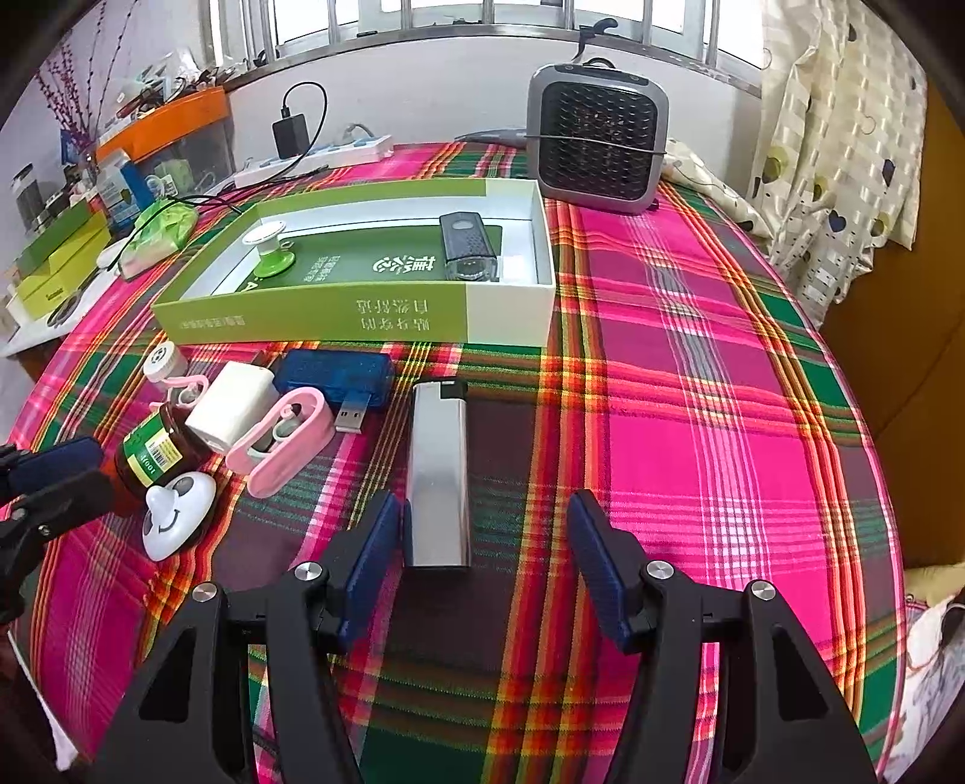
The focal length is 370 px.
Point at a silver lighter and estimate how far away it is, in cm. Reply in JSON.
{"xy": [437, 537], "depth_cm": 11.0}
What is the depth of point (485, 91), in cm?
47.1
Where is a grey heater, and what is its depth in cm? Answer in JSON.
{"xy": [594, 123], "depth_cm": 21.9}
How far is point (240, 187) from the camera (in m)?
0.411
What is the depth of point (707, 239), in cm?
26.5
